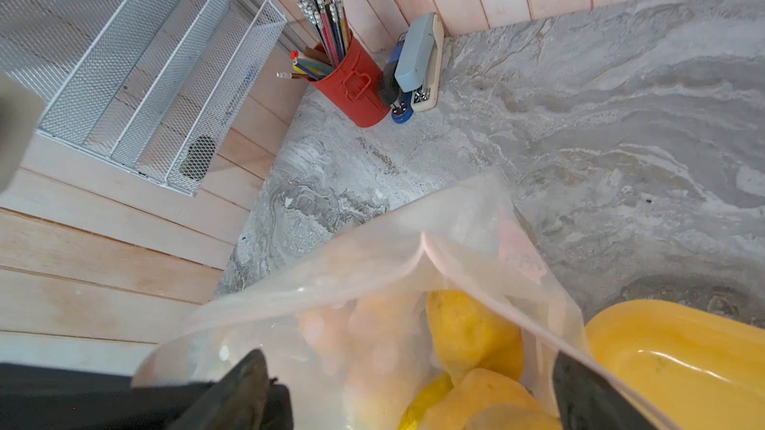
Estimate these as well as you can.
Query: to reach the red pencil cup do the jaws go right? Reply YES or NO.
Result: NO
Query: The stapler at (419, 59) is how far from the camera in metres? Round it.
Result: By my estimate, the stapler at (419, 59) is 0.47 meters from the camera.
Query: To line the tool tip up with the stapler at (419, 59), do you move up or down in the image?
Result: In the wrist camera frame, the gripper points at the stapler at (419, 59) by going up.
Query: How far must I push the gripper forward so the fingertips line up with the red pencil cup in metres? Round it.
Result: The remaining forward travel before the fingers are even with the red pencil cup is 0.43 meters.
